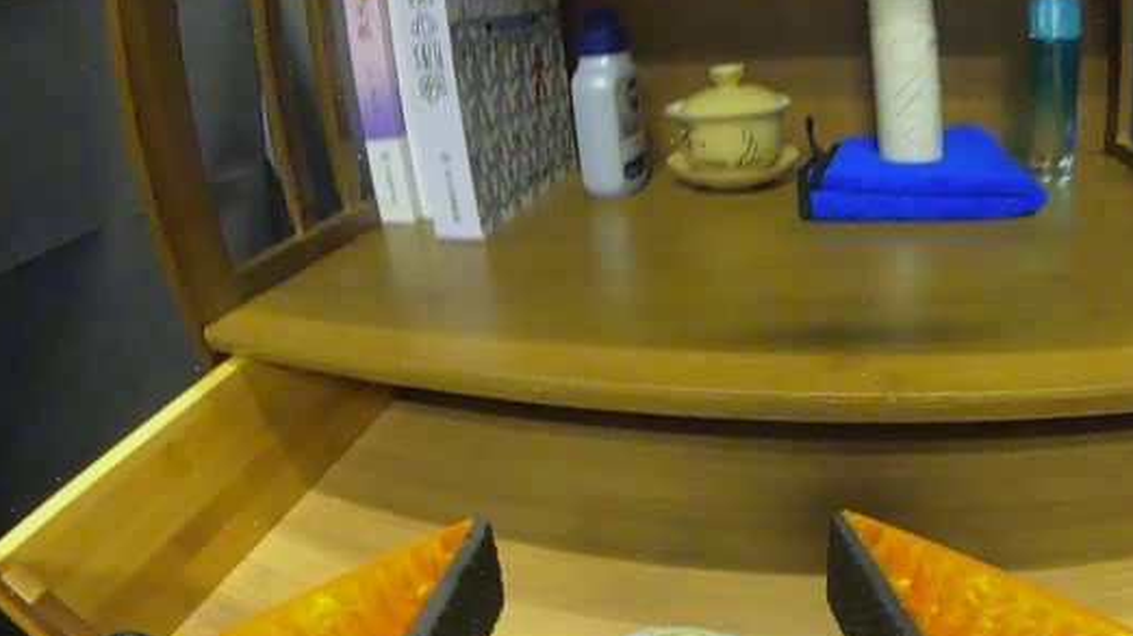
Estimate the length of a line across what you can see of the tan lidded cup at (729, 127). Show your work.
True size ≈ 8.2 cm
Opposite edges: (661, 136), (788, 121)
Apparent size = √((788 - 661)² + (136 - 121)²) = 128 px
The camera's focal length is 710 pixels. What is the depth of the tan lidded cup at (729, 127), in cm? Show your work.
Distance from the camera = focal length · true size / apparent size = 710 · 8.2 / 128 = 45.5 cm
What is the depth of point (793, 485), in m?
0.326
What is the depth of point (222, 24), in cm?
77.6
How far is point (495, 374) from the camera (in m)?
0.258
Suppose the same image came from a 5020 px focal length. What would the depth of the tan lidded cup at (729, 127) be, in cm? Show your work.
Distance from the camera = focal length · true size / apparent size = 5020 · 8.2 / 128 = 321.6 cm
